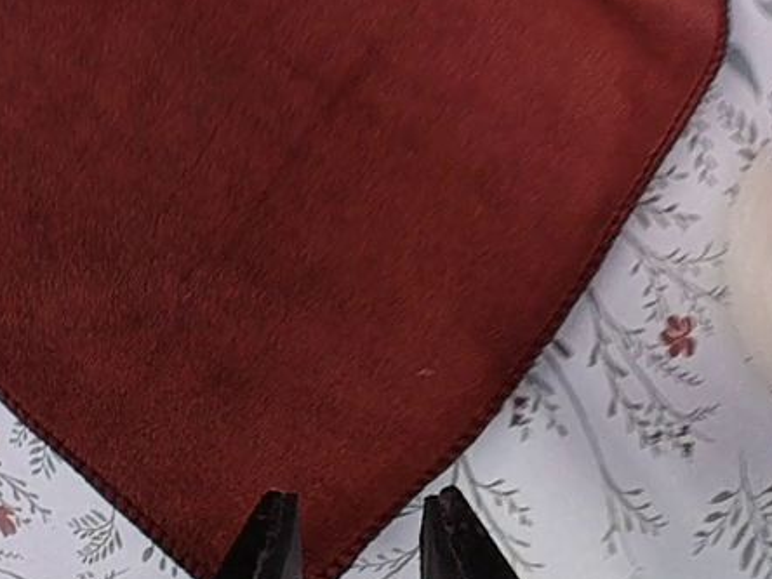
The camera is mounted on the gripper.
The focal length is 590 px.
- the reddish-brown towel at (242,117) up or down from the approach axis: Up.
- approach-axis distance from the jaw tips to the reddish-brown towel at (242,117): 4.3 in.
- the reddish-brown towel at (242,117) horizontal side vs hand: Left.
